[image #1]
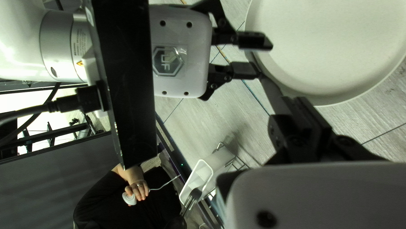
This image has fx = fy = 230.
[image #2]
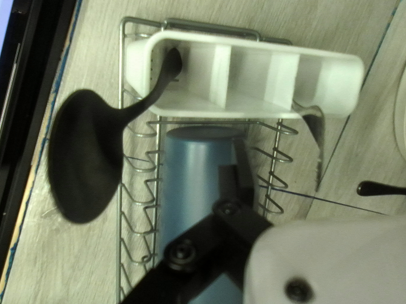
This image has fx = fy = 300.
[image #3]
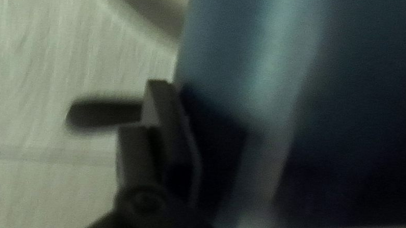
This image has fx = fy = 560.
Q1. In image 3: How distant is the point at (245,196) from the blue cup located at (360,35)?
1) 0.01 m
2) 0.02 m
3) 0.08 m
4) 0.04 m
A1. 4

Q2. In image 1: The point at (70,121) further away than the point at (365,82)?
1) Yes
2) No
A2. 1

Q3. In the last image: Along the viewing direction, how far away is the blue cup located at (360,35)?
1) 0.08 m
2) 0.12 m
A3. 2

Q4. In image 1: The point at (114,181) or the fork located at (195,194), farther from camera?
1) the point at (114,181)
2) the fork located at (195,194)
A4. 1

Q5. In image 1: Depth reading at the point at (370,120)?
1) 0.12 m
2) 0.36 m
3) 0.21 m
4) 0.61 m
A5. 2

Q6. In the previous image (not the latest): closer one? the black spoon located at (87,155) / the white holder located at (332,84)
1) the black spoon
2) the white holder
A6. 1

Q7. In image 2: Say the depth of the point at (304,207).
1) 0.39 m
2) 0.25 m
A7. 1

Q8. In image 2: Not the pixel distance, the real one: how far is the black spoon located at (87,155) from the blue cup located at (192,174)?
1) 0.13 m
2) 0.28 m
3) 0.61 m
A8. 1

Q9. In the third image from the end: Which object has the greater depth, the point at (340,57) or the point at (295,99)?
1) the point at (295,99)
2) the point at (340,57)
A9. 2

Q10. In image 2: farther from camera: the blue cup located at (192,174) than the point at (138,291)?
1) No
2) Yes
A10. 2

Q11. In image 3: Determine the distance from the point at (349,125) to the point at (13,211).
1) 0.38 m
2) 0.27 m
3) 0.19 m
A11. 2

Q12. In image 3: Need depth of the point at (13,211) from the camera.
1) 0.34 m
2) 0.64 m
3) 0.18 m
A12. 1

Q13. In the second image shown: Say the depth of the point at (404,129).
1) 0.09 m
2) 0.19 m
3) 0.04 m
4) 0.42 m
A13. 4

